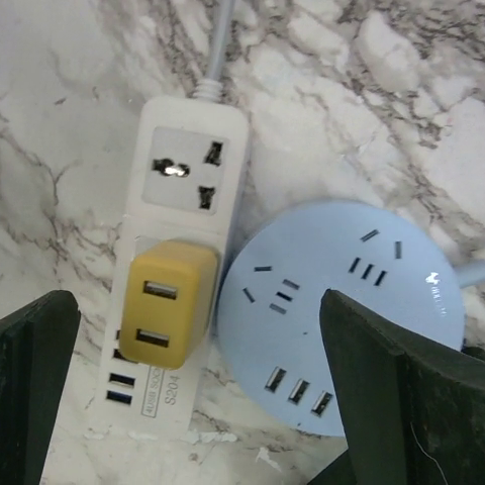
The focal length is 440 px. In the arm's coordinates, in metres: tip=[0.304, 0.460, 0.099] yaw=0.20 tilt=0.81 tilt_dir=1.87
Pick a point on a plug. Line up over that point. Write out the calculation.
Plug: pixel (172, 272)
Going straight down, the gripper lands at: (197, 299)
Error right in the image: about -0.008 m
Error up in the image: about 0.010 m
Image right, in the arm's axes = (cos(yaw), sin(yaw)) = (cos(0.20), sin(0.20)) = (0.980, 0.199)
Image up, in the arm's axes = (-sin(yaw), cos(yaw)) = (-0.199, 0.980)
Move = error right * image right + error up * image up = -0.008 * (0.980, 0.199) + 0.010 * (-0.199, 0.980) = (-0.010, 0.008) m
Target = tip + move = (0.304, 0.460) + (-0.010, 0.008) = (0.294, 0.468) m
Distance to move = sqrt((-0.010)^2 + 0.008^2) = 0.013 m
Already lined up (within 0.02 m)? 0.013 < 0.02, so yes
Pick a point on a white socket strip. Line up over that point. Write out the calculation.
White socket strip: pixel (192, 146)
Going straight down, the gripper lands at: (197, 299)
Error right in the image: about -0.007 m
Error up in the image: about 0.059 m
Image right, in the arm's axes = (cos(yaw), sin(yaw)) = (cos(0.20), sin(0.20)) = (0.980, 0.199)
Image up, in the arm's axes = (-sin(yaw), cos(yaw)) = (-0.199, 0.980)
Move = error right * image right + error up * image up = -0.007 * (0.980, 0.199) + 0.059 * (-0.199, 0.980) = (-0.019, 0.056) m
Target = tip + move = (0.304, 0.460) + (-0.019, 0.056) = (0.285, 0.516) m
Distance to move = sqrt((-0.019)^2 + 0.056^2) = 0.059 m
Already lined up (within 0.02 m)? 0.059 >= 0.02, so no
